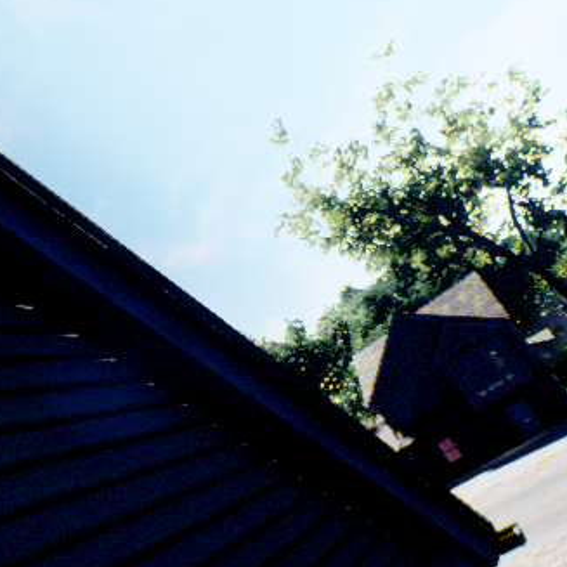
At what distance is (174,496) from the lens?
2.46 metres

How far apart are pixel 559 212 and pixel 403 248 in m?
7.34

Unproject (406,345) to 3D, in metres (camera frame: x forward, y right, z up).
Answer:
(40.15, 8.30, -4.55)

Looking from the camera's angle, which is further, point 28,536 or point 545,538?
point 545,538

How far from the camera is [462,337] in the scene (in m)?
37.7

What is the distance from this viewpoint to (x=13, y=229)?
2109mm

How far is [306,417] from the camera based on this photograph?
3167 mm

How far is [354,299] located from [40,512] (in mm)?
78731

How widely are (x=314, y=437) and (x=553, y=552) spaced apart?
14360 millimetres

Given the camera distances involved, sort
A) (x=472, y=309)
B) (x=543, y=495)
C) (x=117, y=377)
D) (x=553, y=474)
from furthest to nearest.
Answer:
(x=472, y=309) → (x=553, y=474) → (x=543, y=495) → (x=117, y=377)

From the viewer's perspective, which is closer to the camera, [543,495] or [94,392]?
[94,392]

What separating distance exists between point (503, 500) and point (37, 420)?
25099 millimetres

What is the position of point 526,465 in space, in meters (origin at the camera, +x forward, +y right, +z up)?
(28.52, 11.65, -9.07)

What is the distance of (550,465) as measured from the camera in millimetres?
25023

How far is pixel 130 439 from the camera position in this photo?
248 cm

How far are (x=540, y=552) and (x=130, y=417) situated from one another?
15824 mm

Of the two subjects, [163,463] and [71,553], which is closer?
[71,553]

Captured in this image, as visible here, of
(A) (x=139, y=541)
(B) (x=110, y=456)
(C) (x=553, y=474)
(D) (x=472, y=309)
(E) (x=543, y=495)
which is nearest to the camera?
(A) (x=139, y=541)

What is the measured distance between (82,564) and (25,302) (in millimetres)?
1242

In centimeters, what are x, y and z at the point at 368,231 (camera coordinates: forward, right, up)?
(3207, 446, 274)

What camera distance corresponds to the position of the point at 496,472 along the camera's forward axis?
31413 mm

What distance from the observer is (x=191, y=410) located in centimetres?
304

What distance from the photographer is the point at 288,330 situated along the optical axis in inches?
3061
